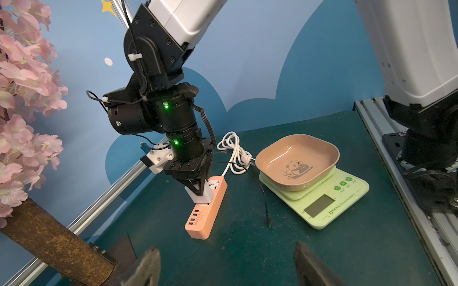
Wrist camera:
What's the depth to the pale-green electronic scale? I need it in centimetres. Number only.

28.9

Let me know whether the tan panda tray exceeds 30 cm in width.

nope

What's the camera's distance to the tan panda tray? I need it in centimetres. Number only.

36.0

